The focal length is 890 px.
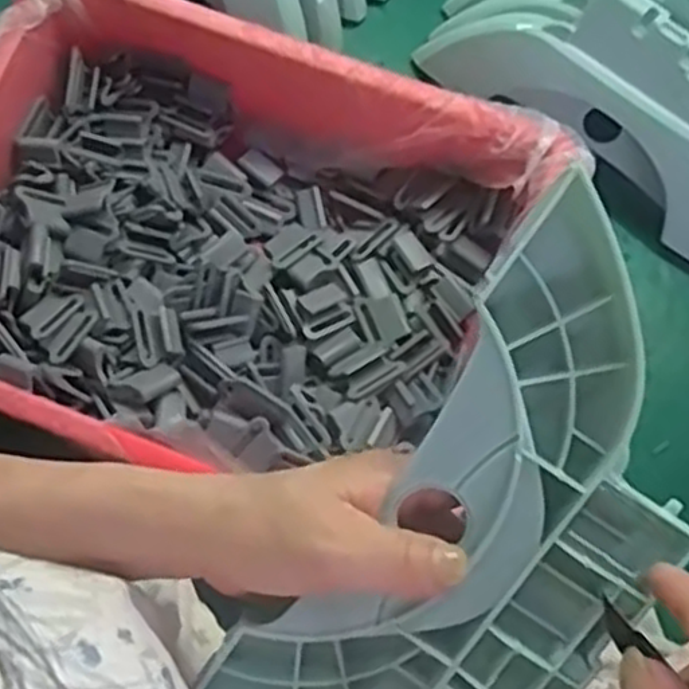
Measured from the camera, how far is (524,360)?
1.055 feet

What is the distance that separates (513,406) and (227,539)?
0.111 meters

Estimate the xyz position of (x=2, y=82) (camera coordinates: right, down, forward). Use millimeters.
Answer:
(-205, -156, 517)

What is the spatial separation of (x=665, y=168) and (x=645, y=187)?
0.021 metres

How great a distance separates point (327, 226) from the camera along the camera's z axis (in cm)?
57.5

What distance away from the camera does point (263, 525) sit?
308mm

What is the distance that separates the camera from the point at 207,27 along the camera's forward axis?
0.528 meters

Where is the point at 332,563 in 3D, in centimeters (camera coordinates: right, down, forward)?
(-0.5, 7.6, 30.8)

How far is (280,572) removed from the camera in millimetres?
314

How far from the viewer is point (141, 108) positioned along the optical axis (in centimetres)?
57.9

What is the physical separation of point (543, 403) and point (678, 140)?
293mm

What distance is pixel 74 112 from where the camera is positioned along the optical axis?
56.2 cm

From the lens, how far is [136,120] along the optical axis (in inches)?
22.49

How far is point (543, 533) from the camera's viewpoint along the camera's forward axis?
1.061 ft

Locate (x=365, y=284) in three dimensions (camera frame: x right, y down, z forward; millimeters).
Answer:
(12, -38, 568)

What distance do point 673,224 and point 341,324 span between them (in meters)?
0.222

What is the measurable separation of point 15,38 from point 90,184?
0.095 meters
